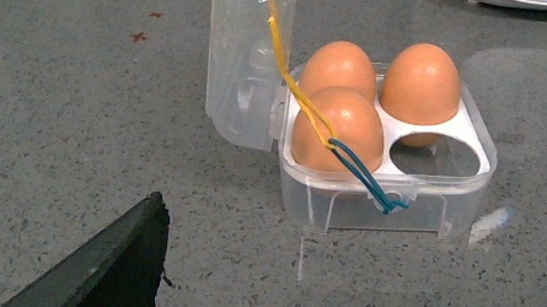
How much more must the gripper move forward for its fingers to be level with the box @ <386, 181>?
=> roughly 88 millimeters
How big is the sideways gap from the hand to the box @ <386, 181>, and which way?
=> 18 millimeters to the right
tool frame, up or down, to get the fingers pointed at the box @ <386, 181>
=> down
